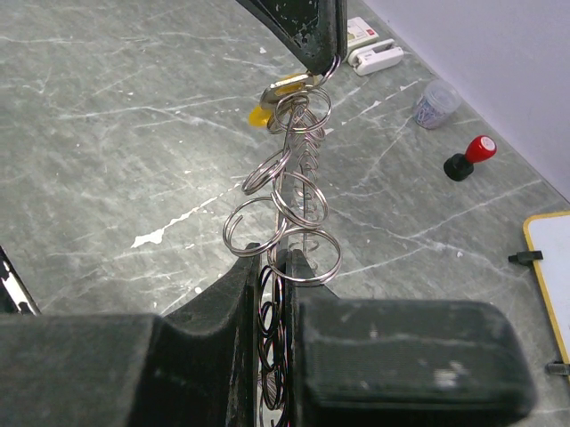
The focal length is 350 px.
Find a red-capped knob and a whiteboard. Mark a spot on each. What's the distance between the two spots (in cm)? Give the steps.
Red-capped knob: at (482, 149), depth ≈ 49.5 cm
Whiteboard: at (547, 231), depth ≈ 50.1 cm
Difference across the image ≈ 15.4 cm
Depth difference = 50.1 − 49.5 = 0.6 cm
Total distance = √(difference across the image² + depth difference²) = √(15.4² + 0.6²) = 15.4 cm
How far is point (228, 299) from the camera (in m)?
0.088
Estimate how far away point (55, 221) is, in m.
0.382
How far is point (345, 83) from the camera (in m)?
0.587
